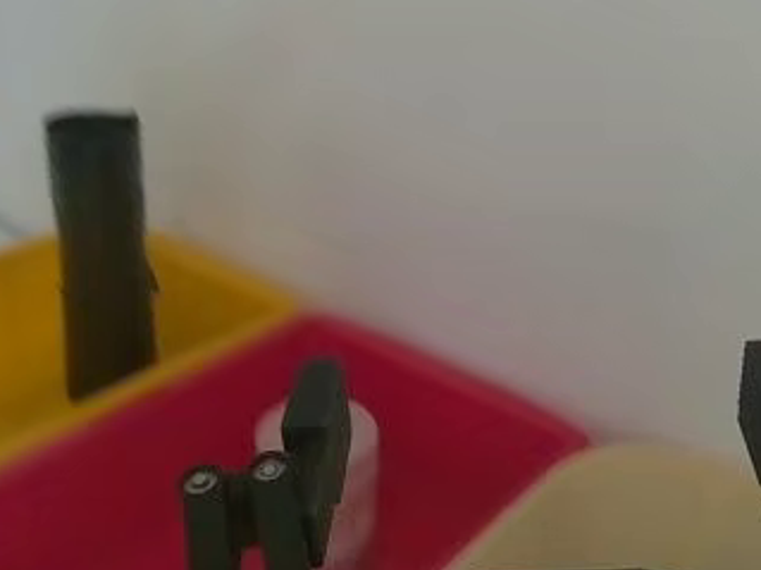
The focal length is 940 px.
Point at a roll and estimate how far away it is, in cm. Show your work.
Position in the image: (96, 251)
Opposite edges: (60, 256), (143, 249)
Size in pixels = sqrt((143 - 60)^2 + (256 - 249)^2) = 83 px
Actual size ≈ 3.9 cm
Depth = focal length * actual size / size in pixels = 940 * 3.9 / 83 = 44.2 cm
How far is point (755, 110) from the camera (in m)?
0.36
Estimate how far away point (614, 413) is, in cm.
43.6
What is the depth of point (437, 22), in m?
0.44
